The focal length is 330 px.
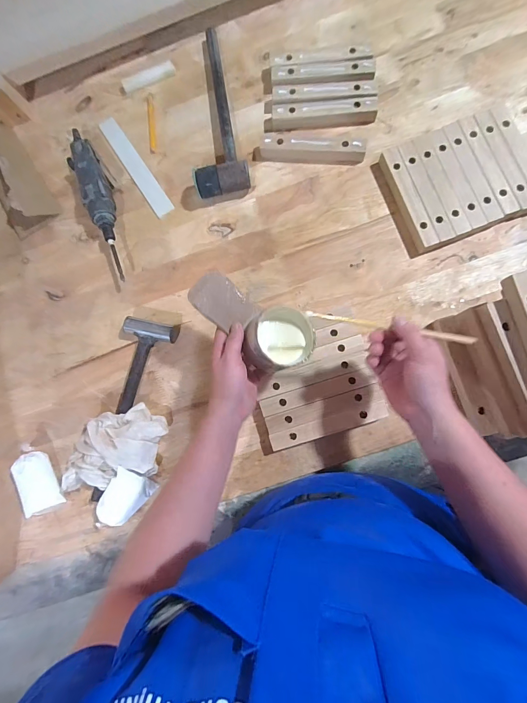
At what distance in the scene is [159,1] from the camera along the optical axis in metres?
0.605

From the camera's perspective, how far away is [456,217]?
1.682 ft

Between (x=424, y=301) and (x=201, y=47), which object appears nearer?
(x=424, y=301)

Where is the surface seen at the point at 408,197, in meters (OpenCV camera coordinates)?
(0.230, -0.244, 0.525)

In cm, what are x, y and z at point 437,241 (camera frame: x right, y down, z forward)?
(27.0, -17.0, 51.3)

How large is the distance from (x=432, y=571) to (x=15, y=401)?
647 mm

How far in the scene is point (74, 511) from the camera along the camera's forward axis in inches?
20.82

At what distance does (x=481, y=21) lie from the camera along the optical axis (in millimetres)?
568

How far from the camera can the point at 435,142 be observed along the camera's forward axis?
0.532 m

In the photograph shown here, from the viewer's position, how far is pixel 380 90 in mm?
566

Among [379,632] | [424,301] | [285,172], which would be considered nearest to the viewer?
[379,632]

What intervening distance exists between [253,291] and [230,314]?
0.452 feet

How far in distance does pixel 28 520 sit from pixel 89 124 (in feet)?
2.341

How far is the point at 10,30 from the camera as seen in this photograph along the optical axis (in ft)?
1.917

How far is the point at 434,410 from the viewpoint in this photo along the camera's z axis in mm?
347

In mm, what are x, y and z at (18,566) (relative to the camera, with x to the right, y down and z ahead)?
(-397, 349, 536)

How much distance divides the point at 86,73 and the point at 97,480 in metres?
0.765

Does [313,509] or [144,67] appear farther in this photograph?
[144,67]

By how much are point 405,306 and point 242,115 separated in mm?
450

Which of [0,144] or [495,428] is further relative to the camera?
[0,144]

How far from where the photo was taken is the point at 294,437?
49.7 centimetres

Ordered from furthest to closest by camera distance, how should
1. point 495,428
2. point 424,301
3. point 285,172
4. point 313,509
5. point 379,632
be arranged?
point 285,172 → point 424,301 → point 495,428 → point 313,509 → point 379,632

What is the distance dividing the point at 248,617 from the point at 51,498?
479 millimetres
